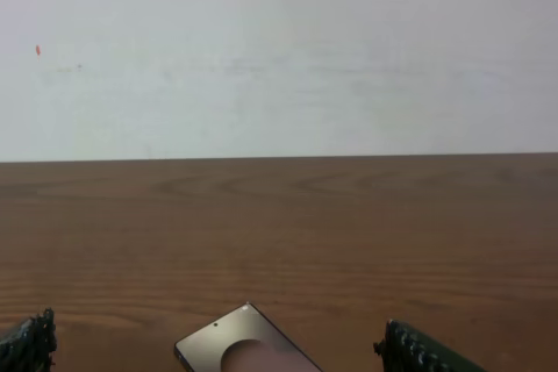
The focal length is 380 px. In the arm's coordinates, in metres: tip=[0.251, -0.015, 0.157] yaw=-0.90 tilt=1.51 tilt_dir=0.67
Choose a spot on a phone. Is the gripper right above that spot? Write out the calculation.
Phone: pixel (258, 370)
Where the gripper would land: below the picture
Error right in the picture ≈ 0.028 m
Error up in the picture ≈ 0.113 m
Picture right, in the arm's axes = (cos(yaw), sin(yaw)) = (cos(-0.90), sin(-0.90)) = (0.622, -0.783)
Picture up, in the arm's axes = (-sin(yaw), cos(yaw)) = (0.783, 0.622)
Move = error right × picture right + error up × picture up = 0.028 × (0.622, -0.783) + 0.113 × (0.783, 0.622) = (0.106, 0.048) m
New position = tip + move = (0.251, -0.015) + (0.106, 0.048) = (0.357, 0.033) m
Distance to move = √(0.106² + 0.048²) = 0.116 m
Lined up (within 0.02 m)? 0.116 ≥ 0.02, so no
